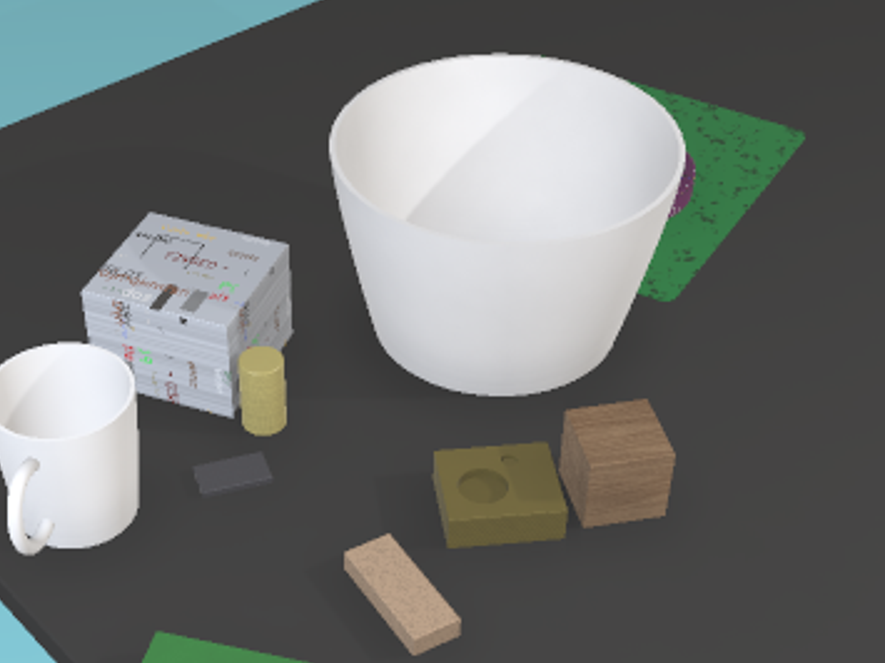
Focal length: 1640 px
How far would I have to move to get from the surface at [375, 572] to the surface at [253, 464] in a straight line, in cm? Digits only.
14.3

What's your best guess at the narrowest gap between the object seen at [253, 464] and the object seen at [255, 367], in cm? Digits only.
2.2

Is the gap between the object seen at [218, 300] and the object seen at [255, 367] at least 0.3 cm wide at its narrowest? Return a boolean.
true

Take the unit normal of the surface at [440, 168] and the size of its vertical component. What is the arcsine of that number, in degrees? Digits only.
12

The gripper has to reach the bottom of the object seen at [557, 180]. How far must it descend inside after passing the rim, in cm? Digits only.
15.3

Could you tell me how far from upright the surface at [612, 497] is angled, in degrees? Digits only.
0

